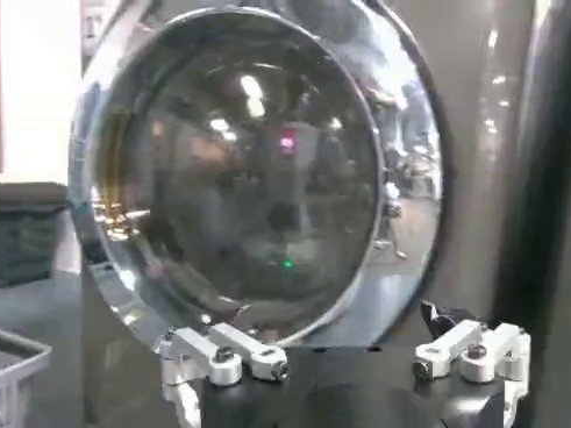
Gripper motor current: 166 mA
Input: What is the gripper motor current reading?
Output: The gripper motor current is 166 mA.
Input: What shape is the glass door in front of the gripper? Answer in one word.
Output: Round
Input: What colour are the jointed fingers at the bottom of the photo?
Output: The jointed fingers are white.
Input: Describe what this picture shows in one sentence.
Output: A gripper with white jointed fingers is in front of a round, chrome-rimmed glass door that looks like the front of a washing machine or dryer, with reflections of a room in it.
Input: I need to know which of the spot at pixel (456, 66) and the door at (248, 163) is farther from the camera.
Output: Farther: the door at (248, 163)
